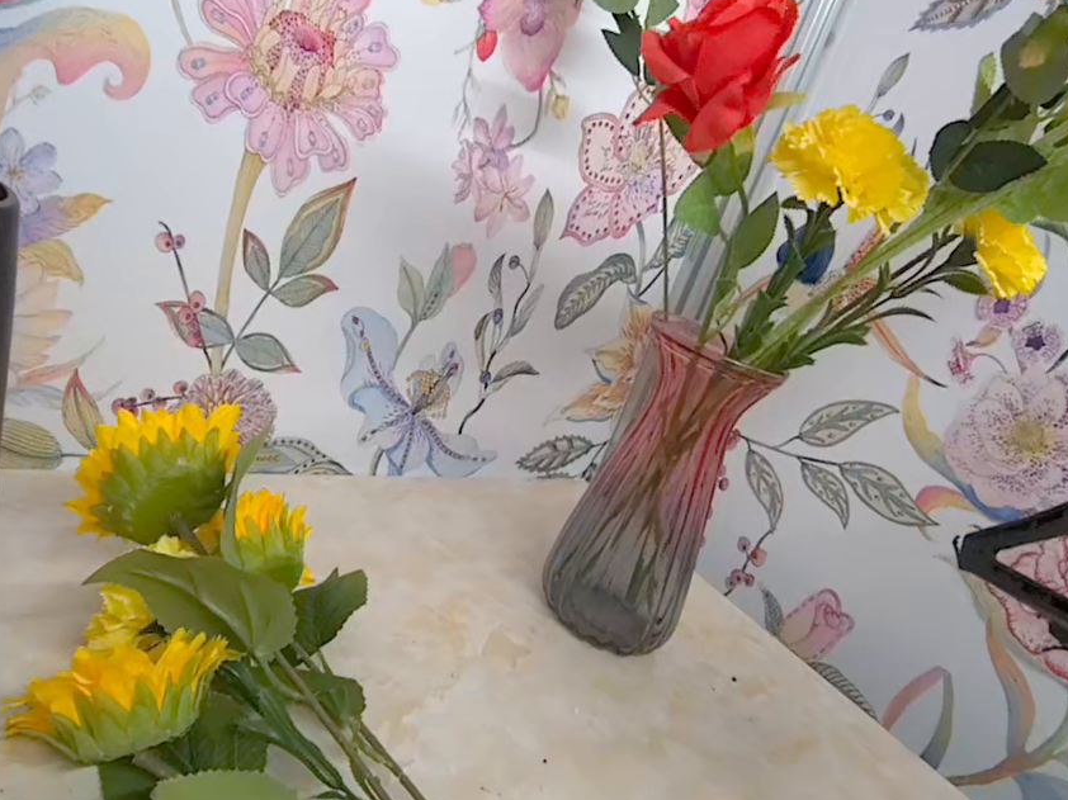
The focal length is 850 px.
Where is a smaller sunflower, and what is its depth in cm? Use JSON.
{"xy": [154, 476], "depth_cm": 42.7}
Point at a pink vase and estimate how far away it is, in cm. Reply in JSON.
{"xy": [636, 528], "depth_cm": 59.1}
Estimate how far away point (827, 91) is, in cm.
81.6
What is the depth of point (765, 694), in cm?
63.3
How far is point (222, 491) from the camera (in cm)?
44.2
